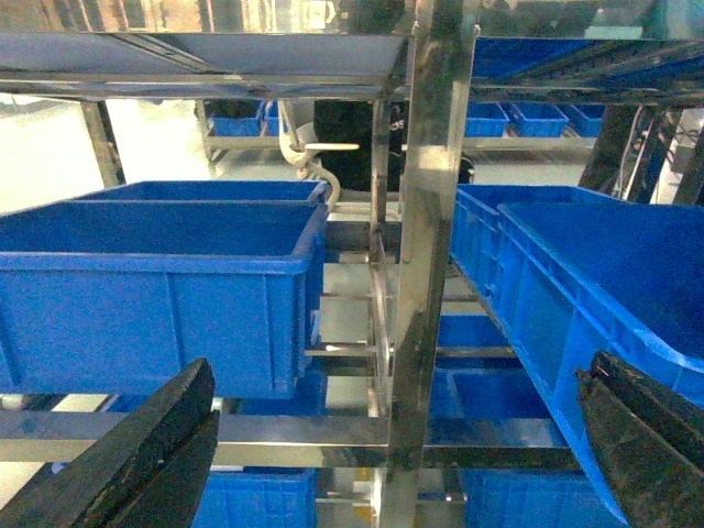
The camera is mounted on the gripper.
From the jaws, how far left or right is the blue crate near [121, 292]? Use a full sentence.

The lateral move that lines the hand up with the blue crate near [121, 292] is 0.258m left.

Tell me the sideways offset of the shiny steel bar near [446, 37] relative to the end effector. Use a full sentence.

Lining my fingers up with the shiny steel bar near [446, 37] takes a sideways move of 0.044m right.

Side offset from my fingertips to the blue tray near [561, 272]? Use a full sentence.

The left/right displacement of the blue tray near [561, 272] relative to the tool tip is 0.202m right.

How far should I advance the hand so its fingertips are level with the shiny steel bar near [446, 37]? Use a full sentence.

Only counting the approach direction, the shiny steel bar near [446, 37] is forward of the fingertip plane by 0.232m.

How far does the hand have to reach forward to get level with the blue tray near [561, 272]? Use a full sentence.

Looking down the gripper's axis, the fingertips are behind the blue tray near [561, 272] by 0.324m.

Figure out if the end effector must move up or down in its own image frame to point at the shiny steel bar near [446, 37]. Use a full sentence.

To point straight at the shiny steel bar near [446, 37], the robot's hand shifts in its camera picture up.

